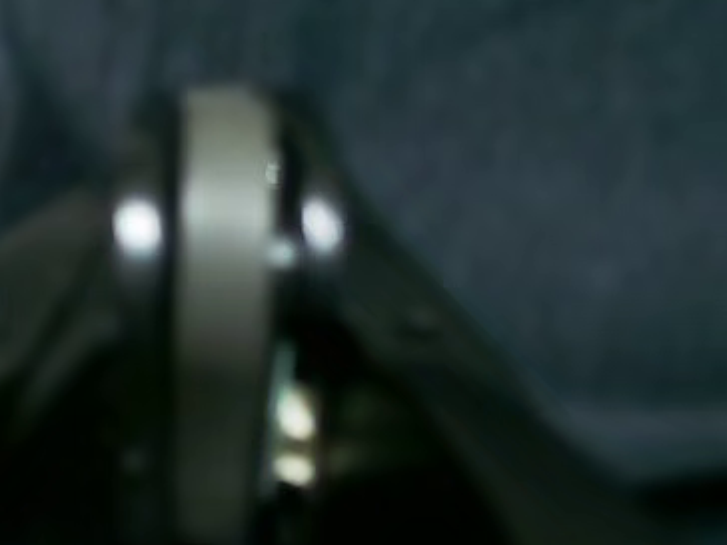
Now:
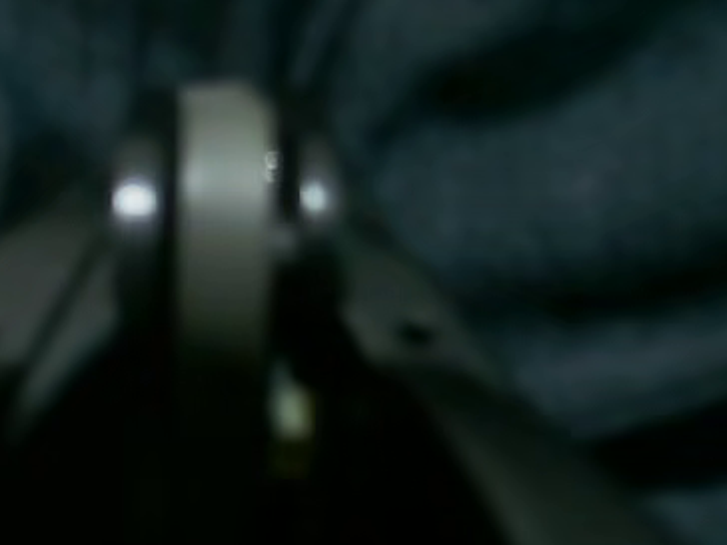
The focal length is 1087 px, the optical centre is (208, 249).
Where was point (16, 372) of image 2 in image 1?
on the gripper
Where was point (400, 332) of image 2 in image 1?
on the gripper
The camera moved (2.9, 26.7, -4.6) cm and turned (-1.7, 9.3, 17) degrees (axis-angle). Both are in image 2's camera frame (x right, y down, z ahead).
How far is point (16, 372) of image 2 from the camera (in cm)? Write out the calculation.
In image 1: it moves with the camera, so can't triangulate
Estimated depth ≈ 8.4 cm
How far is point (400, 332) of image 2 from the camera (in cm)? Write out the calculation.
In image 1: it moves with the camera, so can't triangulate
Estimated depth ≈ 9.0 cm
